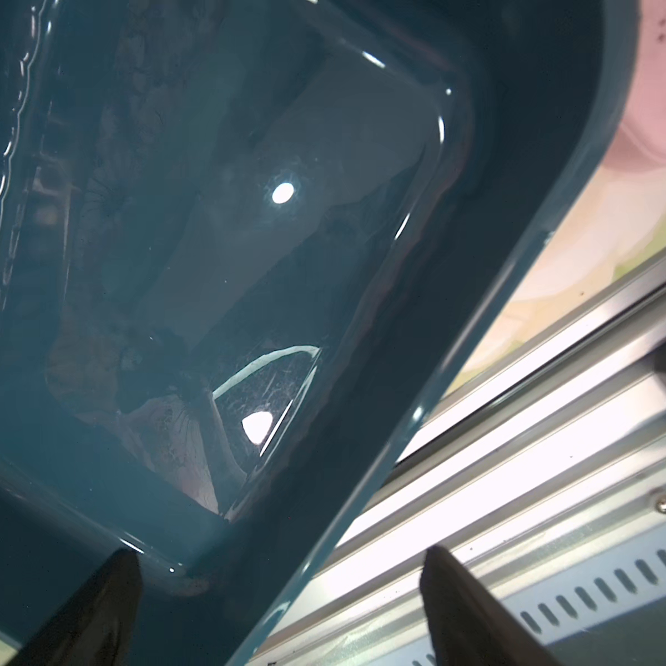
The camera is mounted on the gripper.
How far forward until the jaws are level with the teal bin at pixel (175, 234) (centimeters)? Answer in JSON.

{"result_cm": 12.8}

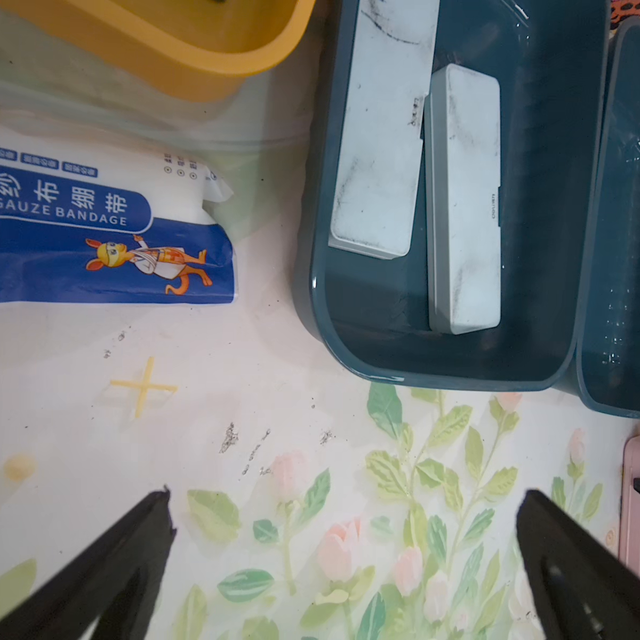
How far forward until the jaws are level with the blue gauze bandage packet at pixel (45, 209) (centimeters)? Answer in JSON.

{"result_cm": 9.0}

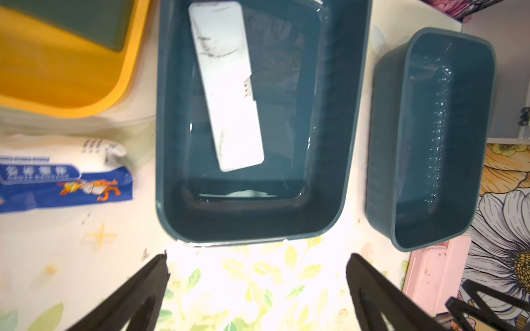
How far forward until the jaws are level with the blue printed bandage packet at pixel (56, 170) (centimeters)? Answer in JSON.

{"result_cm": 10.1}

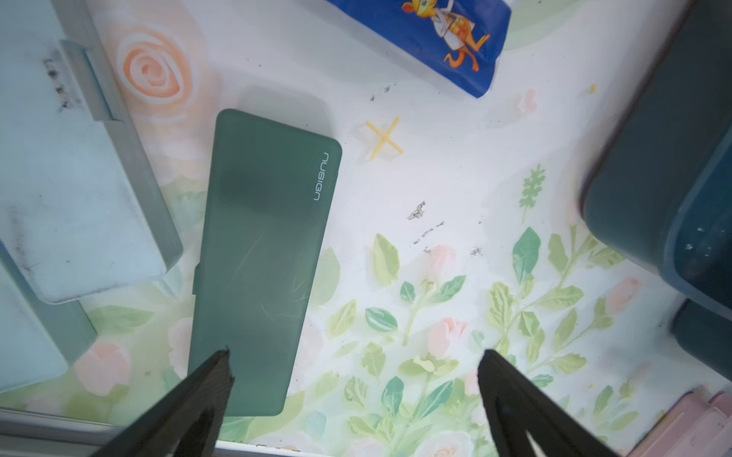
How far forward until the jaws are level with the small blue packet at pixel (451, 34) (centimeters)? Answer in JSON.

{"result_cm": 11.2}

